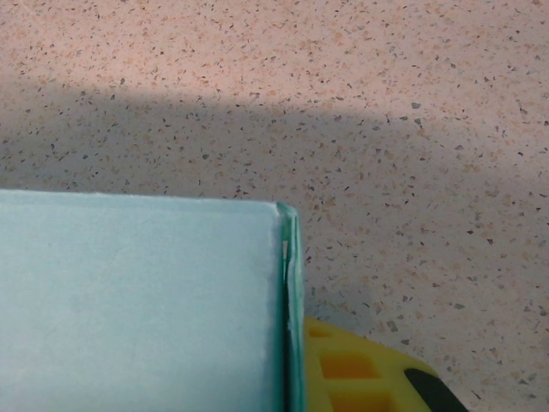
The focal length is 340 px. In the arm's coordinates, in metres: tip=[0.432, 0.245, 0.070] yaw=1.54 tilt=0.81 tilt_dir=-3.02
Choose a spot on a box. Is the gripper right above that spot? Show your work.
Box: pixel (143, 304)
Going straight down, the gripper lands at: (280, 334)
Offset right in the picture ≈ -0.015 m
Offset up in the picture ≈ 0.006 m
Picture right, in the arm's axes = (cos(yaw), sin(yaw)) = (cos(1.54), sin(1.54)) = (0.031, 1.000)
Picture up, in the arm's axes = (-sin(yaw), cos(yaw)) = (-1.000, 0.031)
Move = offset right × picture right + offset up × picture up = -0.015 × (0.031, 1.000) + 0.006 × (-1.000, 0.031) = (-0.006, -0.015) m
Target = tip + move = (0.432, 0.245) + (-0.006, -0.015) = (0.426, 0.230) m
Distance to move = √((-0.006)² + (-0.015)²) = 0.016 m
Lined up (within 0.02 m)? 0.016 < 0.02, so yes
